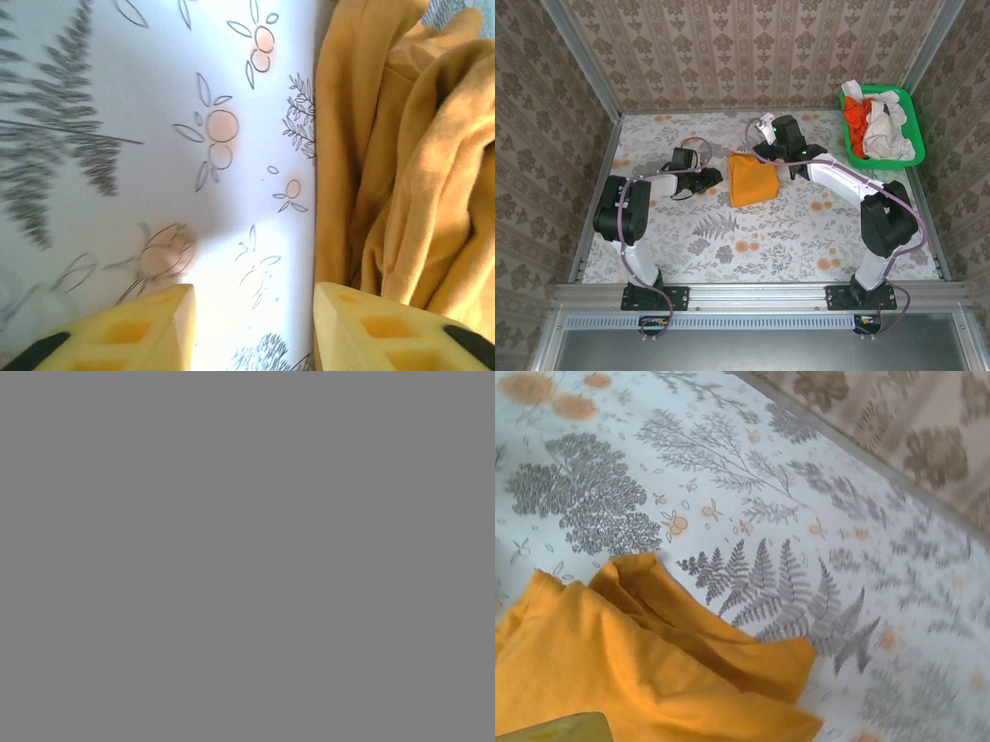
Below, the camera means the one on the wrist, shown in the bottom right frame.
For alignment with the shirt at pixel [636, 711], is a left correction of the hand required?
Yep
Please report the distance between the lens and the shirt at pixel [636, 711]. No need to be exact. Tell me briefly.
21 cm or so.
